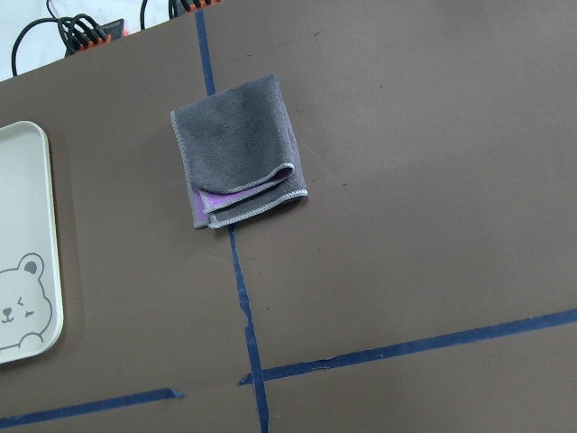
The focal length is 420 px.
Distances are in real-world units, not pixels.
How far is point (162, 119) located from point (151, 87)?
44 millimetres

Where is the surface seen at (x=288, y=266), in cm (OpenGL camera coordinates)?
(-0.2, -4.9, -39.5)

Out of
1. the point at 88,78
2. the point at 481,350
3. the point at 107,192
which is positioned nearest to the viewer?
the point at 481,350

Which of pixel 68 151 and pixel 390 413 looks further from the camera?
pixel 68 151

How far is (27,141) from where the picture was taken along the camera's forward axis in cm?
49.1

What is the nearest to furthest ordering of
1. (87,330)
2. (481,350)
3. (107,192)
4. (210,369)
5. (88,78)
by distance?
1. (481,350)
2. (210,369)
3. (87,330)
4. (107,192)
5. (88,78)

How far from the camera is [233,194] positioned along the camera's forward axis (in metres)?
0.409

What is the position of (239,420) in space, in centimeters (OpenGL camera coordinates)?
(-4.5, -18.6, -37.6)

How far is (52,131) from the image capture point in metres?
0.489

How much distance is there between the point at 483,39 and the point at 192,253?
35.0 centimetres

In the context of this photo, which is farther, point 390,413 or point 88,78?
point 88,78

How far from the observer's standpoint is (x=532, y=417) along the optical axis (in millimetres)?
327

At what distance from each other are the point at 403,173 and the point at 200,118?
21.0 centimetres

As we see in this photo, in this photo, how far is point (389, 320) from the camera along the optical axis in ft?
1.199

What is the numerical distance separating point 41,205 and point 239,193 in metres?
0.238

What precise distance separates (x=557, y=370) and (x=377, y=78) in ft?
0.980

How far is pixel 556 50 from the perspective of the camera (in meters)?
0.379

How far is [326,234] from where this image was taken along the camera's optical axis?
1.289 ft

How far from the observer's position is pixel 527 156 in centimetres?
36.7

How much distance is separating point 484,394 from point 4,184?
546 millimetres

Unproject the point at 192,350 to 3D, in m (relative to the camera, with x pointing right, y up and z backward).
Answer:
(-0.093, -0.130, -0.399)

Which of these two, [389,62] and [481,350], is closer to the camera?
[481,350]

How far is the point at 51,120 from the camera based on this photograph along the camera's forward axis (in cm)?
49.2
